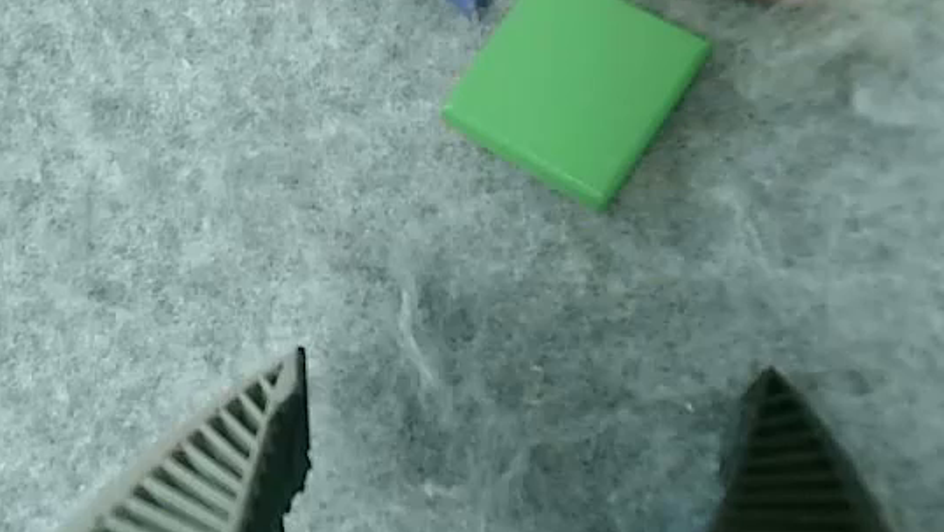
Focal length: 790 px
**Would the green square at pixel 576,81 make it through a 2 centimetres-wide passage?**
Nope.

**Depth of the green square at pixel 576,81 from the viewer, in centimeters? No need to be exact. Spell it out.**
Fourteen centimetres.

